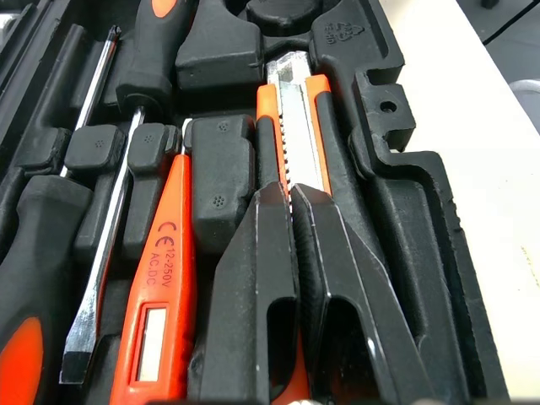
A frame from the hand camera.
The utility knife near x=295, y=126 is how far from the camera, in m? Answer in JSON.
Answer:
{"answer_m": 0.116}
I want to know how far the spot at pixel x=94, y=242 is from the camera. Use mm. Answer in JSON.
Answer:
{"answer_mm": 99}
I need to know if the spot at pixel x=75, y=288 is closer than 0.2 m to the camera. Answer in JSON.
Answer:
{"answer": true}
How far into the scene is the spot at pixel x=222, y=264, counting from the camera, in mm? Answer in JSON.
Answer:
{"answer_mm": 66}
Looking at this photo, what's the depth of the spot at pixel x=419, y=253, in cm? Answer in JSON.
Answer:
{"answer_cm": 8.6}
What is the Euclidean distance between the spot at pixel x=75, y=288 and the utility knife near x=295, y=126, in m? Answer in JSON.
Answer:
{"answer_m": 0.086}
